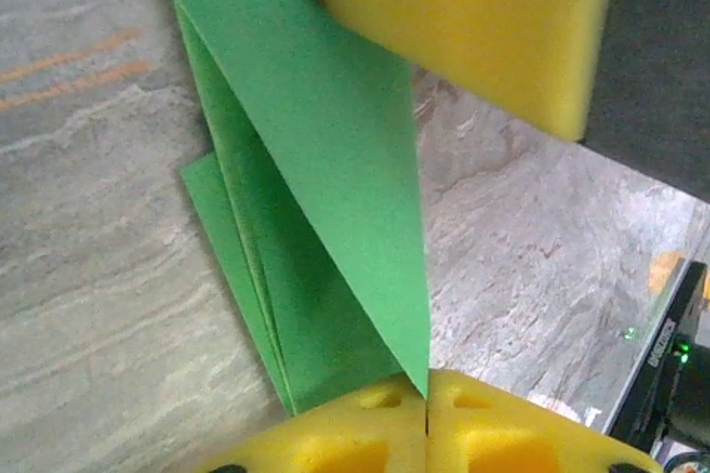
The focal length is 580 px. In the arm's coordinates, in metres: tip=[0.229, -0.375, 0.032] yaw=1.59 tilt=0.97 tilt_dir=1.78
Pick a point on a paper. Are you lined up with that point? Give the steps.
Paper: pixel (304, 126)
Spot straight below the gripper: (357, 375)
Offset right in the picture ≈ -0.009 m
Offset up in the picture ≈ 0.045 m
Picture right, in the arm's axes = (cos(yaw), sin(yaw)) = (cos(1.59), sin(1.59)) = (-0.019, 1.000)
Picture up, in the arm's axes = (-sin(yaw), cos(yaw)) = (-1.000, -0.019)
Move = offset right × picture right + offset up × picture up = -0.009 × (-0.019, 1.000) + 0.045 × (-1.000, -0.019) = (-0.045, -0.010) m
New position = tip + move = (0.229, -0.375) + (-0.045, -0.010) = (0.184, -0.385) m
Length of the move = √((-0.045)² + (-0.010)²) = 0.046 m
Lined up (within 0.02 m)? 0.046 ≥ 0.02, so no
